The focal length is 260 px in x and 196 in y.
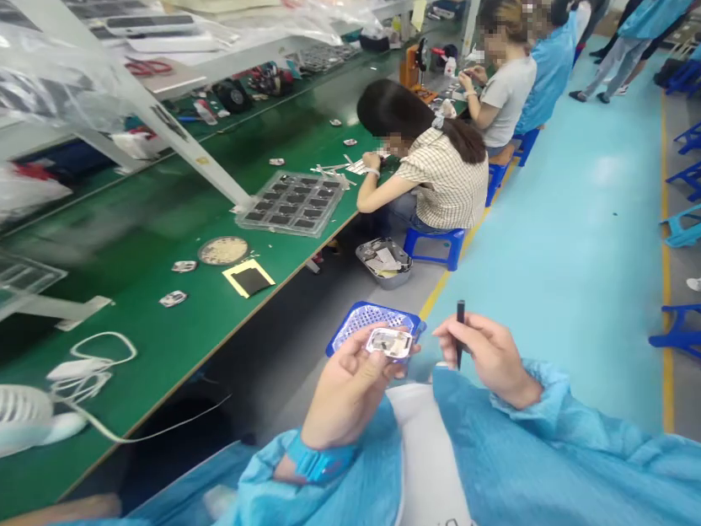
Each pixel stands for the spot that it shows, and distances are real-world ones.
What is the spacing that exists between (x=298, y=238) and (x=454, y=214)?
1.764ft

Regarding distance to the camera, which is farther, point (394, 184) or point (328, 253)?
point (328, 253)

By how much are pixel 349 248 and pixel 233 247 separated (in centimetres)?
76.3

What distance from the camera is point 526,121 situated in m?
1.463

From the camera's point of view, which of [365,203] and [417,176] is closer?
[417,176]

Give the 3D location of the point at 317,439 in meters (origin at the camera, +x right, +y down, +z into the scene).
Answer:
(-0.026, 0.213, 0.271)

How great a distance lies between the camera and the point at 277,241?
877 mm

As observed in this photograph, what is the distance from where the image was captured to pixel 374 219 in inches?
57.52

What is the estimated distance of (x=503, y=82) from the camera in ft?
2.926

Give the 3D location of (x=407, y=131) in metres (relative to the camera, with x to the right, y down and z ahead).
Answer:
(0.154, -0.494, 0.707)

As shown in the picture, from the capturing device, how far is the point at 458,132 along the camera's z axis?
2.214 ft

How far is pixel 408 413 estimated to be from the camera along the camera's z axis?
1.140 ft

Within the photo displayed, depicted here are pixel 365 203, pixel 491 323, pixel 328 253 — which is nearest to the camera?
pixel 491 323

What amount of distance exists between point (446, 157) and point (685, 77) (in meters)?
4.552

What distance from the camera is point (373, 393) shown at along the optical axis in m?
0.306

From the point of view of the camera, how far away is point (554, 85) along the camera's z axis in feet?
3.797

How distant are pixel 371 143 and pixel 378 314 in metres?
0.888

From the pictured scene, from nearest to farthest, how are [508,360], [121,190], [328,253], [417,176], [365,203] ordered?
[508,360], [417,176], [365,203], [121,190], [328,253]

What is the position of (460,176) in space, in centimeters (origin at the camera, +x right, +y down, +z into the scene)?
(32.4, -35.3, 72.8)

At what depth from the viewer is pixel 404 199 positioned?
3.666 ft

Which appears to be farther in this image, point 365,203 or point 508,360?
point 365,203

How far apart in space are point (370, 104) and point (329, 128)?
1.926 ft

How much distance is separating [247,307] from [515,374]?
69.2 cm
